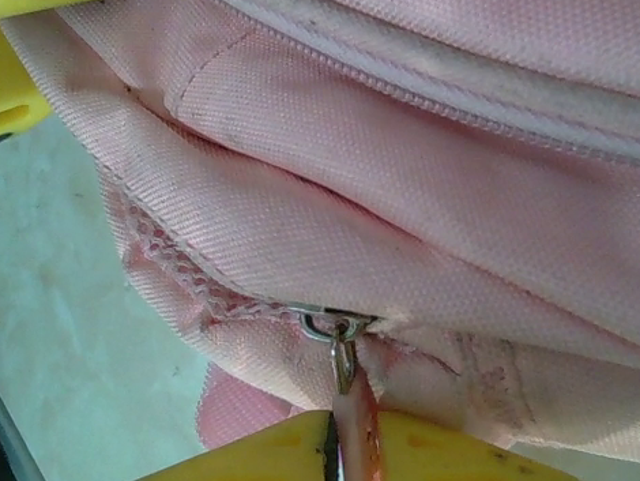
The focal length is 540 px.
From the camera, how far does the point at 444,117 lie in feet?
0.282

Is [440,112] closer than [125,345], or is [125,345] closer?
[440,112]

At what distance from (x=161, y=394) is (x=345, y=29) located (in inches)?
5.44

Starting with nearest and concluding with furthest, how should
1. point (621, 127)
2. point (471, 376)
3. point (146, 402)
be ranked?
point (621, 127), point (471, 376), point (146, 402)

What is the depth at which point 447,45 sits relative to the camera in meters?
0.077

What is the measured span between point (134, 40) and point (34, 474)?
0.189 m

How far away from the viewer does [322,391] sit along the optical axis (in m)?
0.096

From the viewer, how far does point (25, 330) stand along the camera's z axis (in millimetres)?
227

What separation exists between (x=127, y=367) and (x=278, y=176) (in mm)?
122

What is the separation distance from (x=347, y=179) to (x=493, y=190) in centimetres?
2.3

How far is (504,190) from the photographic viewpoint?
8.0 cm

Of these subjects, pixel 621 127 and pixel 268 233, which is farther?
pixel 268 233

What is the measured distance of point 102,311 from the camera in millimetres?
198

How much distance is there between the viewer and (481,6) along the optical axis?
7.0 centimetres

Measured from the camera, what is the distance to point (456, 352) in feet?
0.296

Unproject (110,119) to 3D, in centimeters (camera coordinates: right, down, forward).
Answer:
(-4.1, -2.4, 10.7)

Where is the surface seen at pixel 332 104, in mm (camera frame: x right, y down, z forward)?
(2, -23, 90)

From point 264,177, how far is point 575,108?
0.053m

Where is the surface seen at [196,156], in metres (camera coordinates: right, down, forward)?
(-0.023, -0.016, 0.102)

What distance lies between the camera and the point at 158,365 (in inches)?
7.07

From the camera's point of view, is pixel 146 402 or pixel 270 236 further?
pixel 146 402

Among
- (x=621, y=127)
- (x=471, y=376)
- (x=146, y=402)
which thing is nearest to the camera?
(x=621, y=127)

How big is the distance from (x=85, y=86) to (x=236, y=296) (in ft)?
0.170
